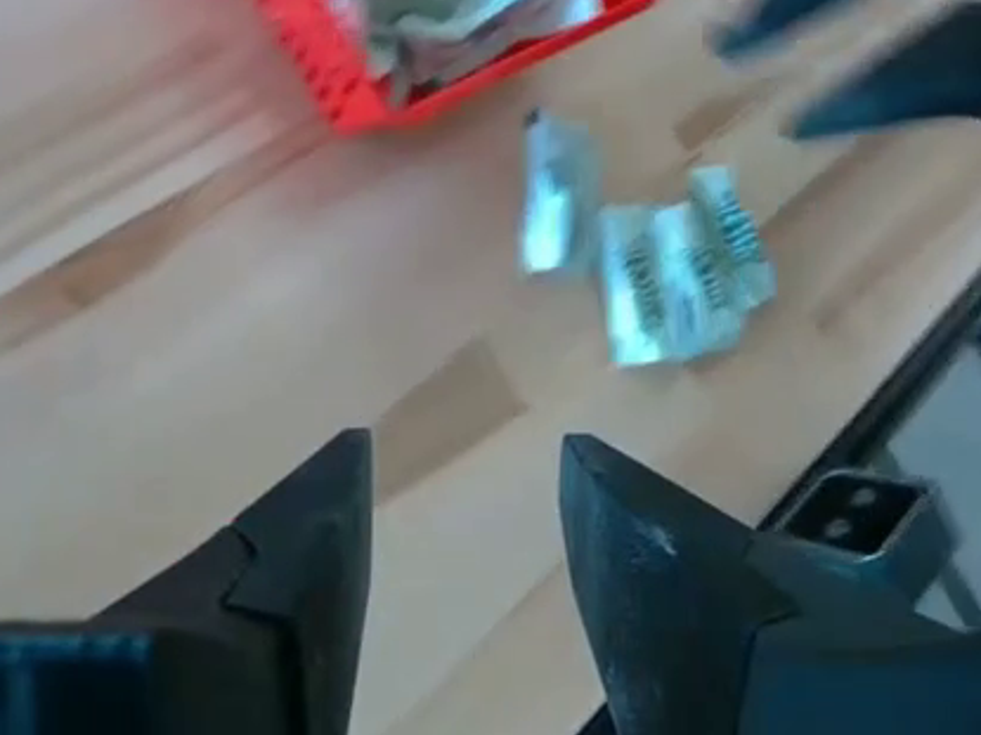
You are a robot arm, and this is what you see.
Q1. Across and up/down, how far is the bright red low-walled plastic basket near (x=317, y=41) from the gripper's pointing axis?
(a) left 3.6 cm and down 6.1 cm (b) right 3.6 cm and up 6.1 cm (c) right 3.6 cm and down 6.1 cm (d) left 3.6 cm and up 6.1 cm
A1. (d) left 3.6 cm and up 6.1 cm

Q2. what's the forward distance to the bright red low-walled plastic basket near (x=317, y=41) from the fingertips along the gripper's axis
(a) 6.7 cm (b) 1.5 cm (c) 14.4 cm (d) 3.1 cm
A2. (c) 14.4 cm

